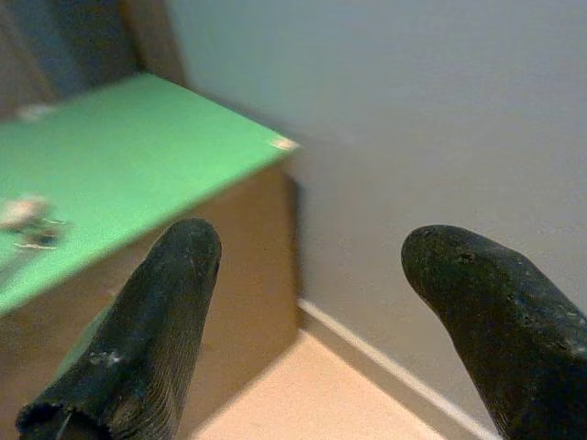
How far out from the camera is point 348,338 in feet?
2.569

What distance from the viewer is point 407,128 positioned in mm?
401

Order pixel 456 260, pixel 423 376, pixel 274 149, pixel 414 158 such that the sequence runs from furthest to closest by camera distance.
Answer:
pixel 423 376 > pixel 274 149 > pixel 414 158 > pixel 456 260

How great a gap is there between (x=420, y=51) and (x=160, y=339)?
360 millimetres

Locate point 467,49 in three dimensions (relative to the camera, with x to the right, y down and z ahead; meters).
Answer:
(0.148, -0.144, 0.312)

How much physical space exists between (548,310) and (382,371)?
0.755 meters

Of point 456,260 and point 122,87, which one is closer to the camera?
point 456,260

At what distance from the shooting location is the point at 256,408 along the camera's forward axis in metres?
0.782

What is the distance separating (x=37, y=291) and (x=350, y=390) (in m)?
0.640

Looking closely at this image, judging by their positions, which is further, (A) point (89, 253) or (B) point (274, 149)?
(B) point (274, 149)

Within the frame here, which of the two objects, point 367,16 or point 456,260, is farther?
point 367,16

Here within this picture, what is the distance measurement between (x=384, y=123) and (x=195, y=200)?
238mm

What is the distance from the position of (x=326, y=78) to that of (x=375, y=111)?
0.245 ft

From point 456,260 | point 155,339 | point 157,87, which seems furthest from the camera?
point 157,87

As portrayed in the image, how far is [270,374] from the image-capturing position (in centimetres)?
83.3

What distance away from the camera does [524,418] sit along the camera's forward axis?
0.064m

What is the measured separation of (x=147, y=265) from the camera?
0.073 meters

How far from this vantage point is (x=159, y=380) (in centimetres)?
6.2

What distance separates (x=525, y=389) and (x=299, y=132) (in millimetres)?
489

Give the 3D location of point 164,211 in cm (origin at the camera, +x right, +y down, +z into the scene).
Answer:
(-15.0, -0.7, 43.1)

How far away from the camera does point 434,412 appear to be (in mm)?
681

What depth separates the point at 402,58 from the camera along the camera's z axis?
360 mm

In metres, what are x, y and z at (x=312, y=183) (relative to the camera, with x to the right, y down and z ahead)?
(0.029, -0.052, 0.571)
